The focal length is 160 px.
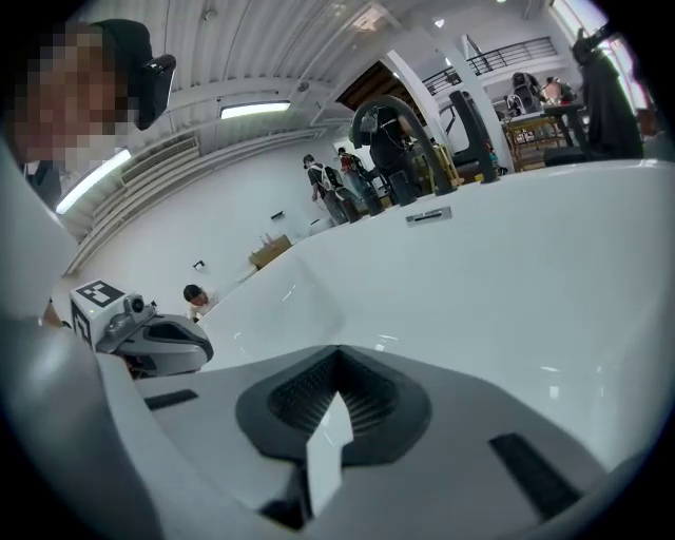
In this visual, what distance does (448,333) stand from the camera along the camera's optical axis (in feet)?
1.30

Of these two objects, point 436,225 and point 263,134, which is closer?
point 436,225

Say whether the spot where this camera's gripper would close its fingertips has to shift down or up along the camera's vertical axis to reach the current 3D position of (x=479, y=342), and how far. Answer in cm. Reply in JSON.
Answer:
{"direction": "down", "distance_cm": 16.1}

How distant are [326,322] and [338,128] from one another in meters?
4.92

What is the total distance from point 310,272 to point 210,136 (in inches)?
115.46

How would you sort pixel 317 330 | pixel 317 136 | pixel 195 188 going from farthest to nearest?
pixel 317 136, pixel 195 188, pixel 317 330

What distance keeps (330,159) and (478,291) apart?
4.50 m

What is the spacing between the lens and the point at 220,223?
7.810 ft

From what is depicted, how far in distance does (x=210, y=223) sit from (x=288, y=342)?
2.71 meters

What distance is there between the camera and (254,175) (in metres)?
2.70

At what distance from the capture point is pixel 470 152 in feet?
5.66

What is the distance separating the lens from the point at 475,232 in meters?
0.26

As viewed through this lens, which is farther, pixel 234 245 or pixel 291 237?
pixel 291 237

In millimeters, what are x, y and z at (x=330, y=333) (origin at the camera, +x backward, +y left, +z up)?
(-751, 32, -341)

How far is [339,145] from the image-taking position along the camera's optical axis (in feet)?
13.03

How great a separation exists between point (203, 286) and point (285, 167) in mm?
2835

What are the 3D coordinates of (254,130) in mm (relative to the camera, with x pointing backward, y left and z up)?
(-2276, 1541, 2512)

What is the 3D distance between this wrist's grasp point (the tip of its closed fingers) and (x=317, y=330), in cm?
70.3

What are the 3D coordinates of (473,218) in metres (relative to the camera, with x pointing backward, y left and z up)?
(-0.249, -0.262, 0.088)

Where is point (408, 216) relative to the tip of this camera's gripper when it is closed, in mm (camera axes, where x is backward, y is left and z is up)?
(-245, -175, 166)

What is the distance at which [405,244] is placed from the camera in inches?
15.24

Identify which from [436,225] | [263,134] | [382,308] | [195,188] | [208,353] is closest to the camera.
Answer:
[208,353]

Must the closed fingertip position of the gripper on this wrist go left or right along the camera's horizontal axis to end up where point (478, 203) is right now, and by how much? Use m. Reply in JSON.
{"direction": "right", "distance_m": 0.271}

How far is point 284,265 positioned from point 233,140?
315.2 centimetres

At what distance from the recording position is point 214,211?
2310mm

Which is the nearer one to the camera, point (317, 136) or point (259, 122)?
point (259, 122)

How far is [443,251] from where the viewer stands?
0.32 m
